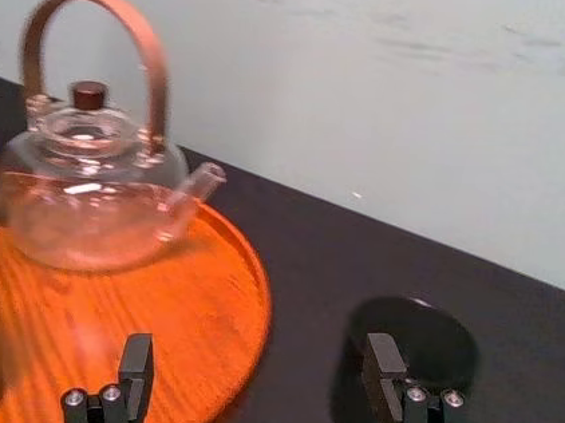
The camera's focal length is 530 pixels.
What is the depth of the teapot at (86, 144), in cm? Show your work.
Physical size ≈ 18.8 cm
Edge pixels: (27, 25), (144, 262)
Size in pixels = √((144 - 27)² + (262 - 25)²) = 264 px
Depth = focal length × physical size / size in pixels = 530 × 18.8 / 264 = 37.7 cm
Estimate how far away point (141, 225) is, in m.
0.366
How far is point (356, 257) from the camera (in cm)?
43.6
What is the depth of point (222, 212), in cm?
48.6
